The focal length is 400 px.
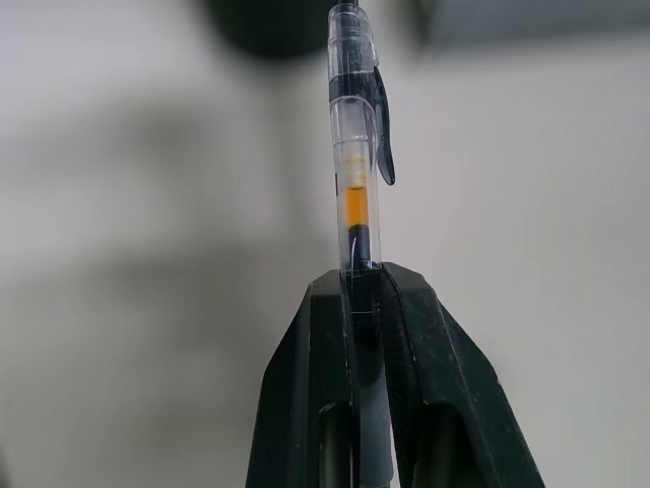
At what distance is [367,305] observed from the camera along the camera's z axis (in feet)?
0.295

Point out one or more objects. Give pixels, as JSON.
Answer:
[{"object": "clear-barrelled pen", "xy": [355, 153]}]

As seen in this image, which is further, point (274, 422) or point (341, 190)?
point (341, 190)

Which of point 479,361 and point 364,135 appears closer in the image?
point 479,361

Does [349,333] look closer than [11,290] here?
Yes

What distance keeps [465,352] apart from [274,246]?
3.47 inches

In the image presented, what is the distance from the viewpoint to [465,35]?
163 millimetres

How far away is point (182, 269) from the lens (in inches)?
5.53

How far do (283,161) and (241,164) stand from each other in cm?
1.7

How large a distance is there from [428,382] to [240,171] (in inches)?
4.59

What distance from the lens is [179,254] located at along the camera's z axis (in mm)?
143

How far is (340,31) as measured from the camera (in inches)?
4.26

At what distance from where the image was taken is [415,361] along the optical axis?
0.063m

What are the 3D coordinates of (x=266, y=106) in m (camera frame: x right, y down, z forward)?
(-0.024, -0.057, 0.162)

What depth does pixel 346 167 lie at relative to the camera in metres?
0.098

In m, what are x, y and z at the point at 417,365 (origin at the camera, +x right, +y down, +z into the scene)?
(0.014, 0.019, 0.063)

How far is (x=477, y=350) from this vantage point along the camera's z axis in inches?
2.62
